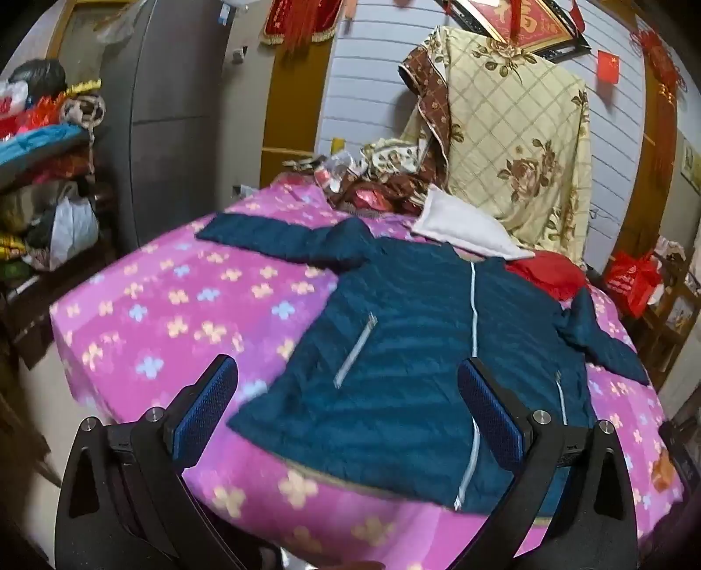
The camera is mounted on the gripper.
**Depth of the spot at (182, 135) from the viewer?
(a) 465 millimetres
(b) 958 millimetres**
b

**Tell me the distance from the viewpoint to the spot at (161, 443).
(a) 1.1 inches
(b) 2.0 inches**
b

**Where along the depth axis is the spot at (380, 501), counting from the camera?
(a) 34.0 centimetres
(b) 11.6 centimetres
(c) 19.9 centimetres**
c

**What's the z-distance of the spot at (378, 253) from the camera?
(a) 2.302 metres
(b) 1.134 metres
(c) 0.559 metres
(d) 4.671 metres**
c

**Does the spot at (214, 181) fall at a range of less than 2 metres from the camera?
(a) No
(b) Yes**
b

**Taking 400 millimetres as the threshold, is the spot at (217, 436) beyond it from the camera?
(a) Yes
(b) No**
b

